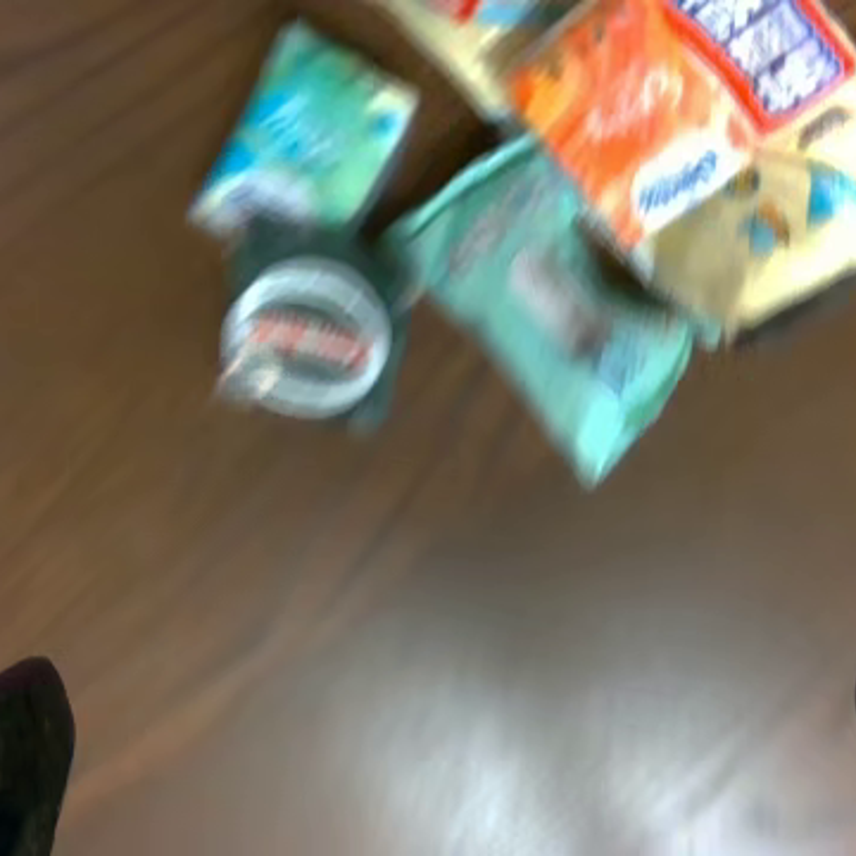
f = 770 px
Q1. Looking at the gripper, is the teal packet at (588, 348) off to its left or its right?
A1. Right.

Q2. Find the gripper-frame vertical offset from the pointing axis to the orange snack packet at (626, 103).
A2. Up: 62 mm.

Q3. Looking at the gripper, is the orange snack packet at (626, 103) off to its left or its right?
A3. Right.

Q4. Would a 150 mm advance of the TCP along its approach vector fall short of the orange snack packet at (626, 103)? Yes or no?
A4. Yes.

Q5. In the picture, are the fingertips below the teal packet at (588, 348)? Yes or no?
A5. Yes.

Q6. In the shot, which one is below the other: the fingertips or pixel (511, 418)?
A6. The fingertips.

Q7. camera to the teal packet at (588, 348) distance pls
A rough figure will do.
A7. Roughly 280 mm.

